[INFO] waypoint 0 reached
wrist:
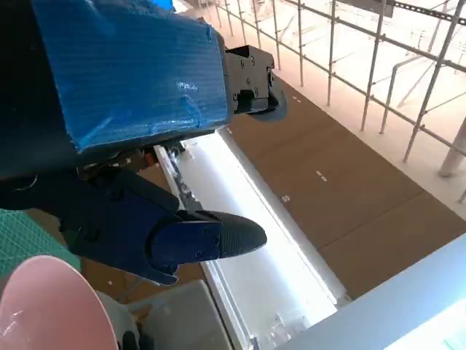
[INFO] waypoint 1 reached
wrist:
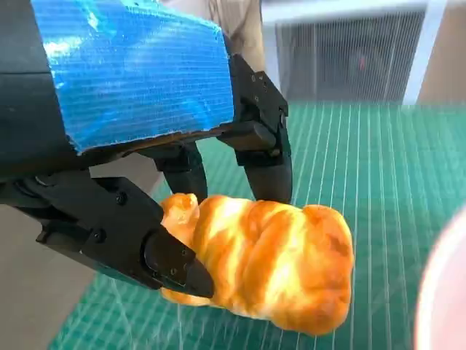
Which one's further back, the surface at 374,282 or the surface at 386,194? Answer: The surface at 386,194
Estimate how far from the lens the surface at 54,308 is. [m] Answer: 0.21 m
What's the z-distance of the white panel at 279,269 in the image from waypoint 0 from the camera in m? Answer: 2.03 m
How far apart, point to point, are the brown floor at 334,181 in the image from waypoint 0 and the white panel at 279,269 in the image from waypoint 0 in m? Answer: 0.86 m
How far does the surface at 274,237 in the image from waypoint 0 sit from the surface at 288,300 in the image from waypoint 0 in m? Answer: 0.47 m
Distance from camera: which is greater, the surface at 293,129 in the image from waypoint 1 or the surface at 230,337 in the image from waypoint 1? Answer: The surface at 293,129 in the image from waypoint 1
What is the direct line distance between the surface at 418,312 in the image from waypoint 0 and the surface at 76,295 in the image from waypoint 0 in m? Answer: 1.05 m
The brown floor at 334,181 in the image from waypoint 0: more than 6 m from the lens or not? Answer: No
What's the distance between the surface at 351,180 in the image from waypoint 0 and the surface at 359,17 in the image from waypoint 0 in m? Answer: 1.55 m
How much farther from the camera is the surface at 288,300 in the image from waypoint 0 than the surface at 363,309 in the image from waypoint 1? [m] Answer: 1.71 m
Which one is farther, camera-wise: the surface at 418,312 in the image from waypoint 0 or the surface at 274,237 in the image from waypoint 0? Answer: The surface at 274,237 in the image from waypoint 0
